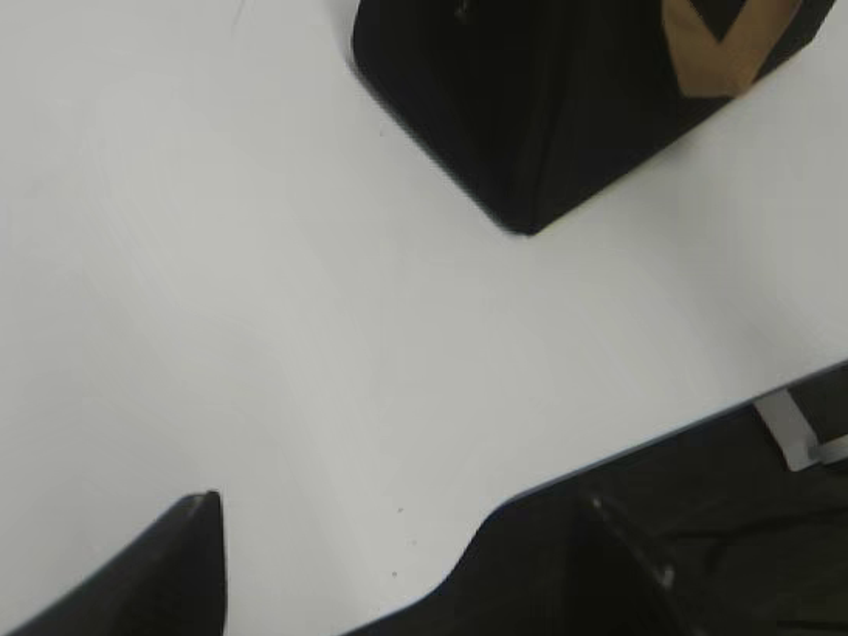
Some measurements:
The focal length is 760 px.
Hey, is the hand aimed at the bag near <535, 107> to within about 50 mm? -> no
